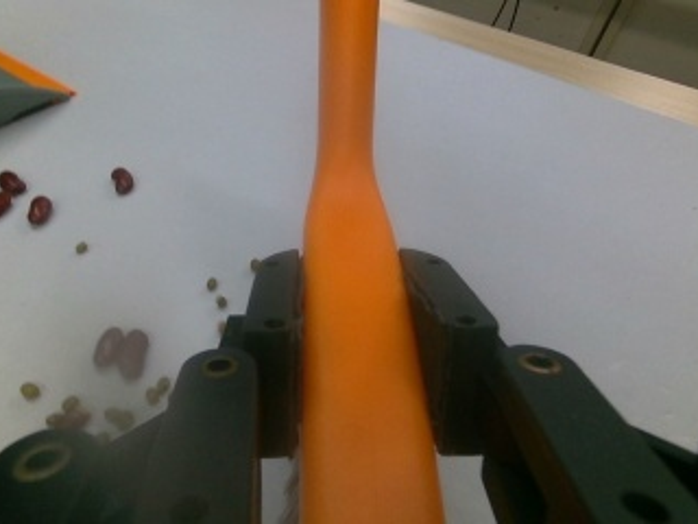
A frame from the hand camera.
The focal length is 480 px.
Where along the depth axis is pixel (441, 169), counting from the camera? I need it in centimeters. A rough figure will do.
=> The depth is 24 centimeters.
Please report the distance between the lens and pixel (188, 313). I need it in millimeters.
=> Depth: 169 millimeters.
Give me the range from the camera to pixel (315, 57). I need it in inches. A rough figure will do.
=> Its depth is about 12 inches.
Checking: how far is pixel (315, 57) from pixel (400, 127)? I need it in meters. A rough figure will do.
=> The distance is about 0.09 meters.
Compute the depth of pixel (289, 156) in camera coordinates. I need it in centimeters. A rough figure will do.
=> Maybe 24 centimeters.
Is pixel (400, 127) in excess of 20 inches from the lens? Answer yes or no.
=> No.
